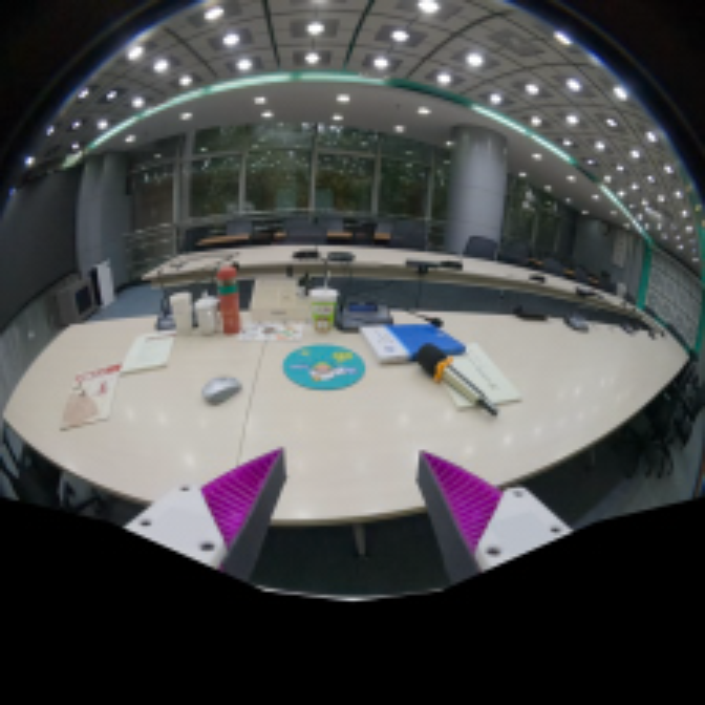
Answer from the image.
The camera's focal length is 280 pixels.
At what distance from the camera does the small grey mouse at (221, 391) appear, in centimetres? 56.6 centimetres
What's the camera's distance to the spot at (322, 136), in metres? 4.174 metres
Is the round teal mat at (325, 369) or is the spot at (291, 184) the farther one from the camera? the spot at (291, 184)
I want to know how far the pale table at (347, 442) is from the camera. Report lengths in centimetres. 50.7 centimetres
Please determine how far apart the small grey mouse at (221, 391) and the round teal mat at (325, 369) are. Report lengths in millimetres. 274 millimetres
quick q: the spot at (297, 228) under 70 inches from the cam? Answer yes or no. no
